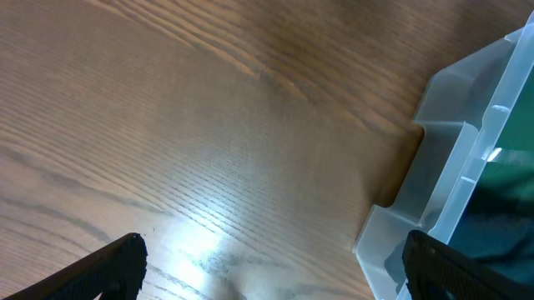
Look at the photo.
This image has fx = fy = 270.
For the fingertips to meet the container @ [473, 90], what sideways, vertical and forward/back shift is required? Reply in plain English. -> Roughly 18.0 cm to the right, 1.6 cm up and 16.4 cm forward.
